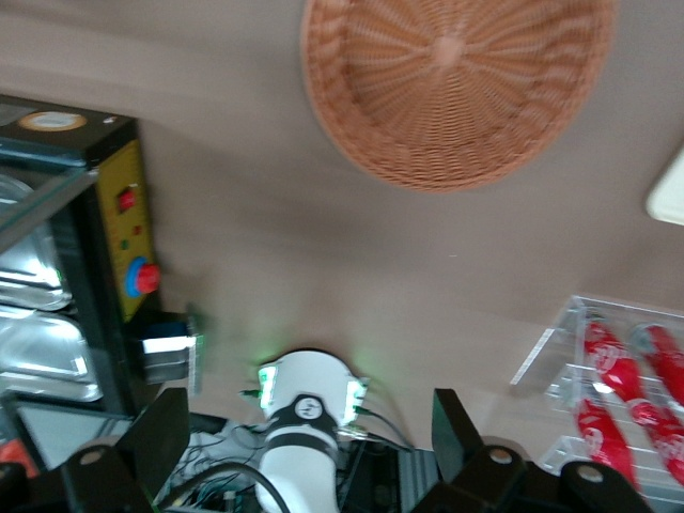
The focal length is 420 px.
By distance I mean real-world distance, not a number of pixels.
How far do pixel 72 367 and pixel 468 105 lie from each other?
0.69m

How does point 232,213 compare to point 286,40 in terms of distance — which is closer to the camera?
point 286,40

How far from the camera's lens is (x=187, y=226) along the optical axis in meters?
0.60

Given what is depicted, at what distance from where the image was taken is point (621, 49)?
17.34 inches

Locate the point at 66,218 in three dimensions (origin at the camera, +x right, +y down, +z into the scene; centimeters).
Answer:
(-29.9, -4.7, 44.3)

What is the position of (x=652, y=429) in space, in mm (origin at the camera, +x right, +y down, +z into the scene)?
(439, 238, 589)

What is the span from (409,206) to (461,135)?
11.7cm

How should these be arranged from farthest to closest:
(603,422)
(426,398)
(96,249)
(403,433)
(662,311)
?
(403,433), (426,398), (662,311), (603,422), (96,249)

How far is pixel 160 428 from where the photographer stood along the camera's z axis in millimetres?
126

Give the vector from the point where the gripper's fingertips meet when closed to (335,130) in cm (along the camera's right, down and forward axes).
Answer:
(0.1, -19.6, 29.1)

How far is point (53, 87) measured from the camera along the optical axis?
19.62 inches

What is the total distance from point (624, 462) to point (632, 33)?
1.682 feet

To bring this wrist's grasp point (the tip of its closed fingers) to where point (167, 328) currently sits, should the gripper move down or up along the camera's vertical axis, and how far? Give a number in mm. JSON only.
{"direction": "down", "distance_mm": 52}

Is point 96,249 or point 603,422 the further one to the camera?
point 603,422

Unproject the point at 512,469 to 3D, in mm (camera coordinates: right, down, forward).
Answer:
(40, 50, 99)

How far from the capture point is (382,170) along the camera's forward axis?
47.7 cm

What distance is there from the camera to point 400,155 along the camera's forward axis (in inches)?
19.46

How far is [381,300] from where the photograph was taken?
670mm

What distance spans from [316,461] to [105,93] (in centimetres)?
55.6

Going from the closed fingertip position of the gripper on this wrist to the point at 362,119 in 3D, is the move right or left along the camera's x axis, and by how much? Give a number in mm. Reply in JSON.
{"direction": "right", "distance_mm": 33}

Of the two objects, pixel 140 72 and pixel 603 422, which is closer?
pixel 140 72

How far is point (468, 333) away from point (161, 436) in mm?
637

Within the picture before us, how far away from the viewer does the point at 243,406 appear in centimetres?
86.2

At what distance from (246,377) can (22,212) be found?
0.54 metres

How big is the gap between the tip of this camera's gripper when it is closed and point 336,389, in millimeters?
564

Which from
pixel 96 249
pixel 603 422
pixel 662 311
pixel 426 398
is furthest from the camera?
pixel 426 398

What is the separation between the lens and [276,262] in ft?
2.09
